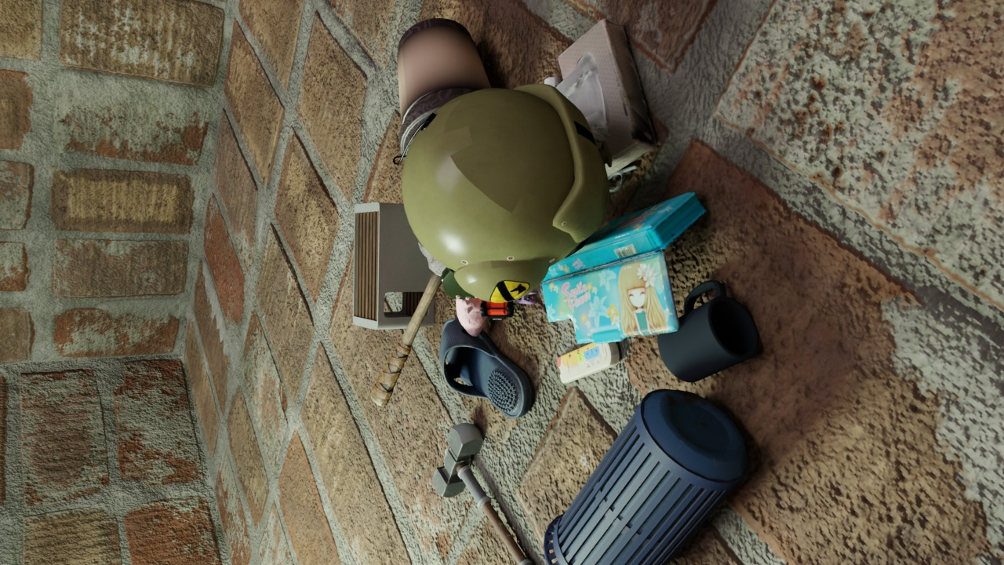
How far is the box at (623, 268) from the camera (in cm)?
86.2
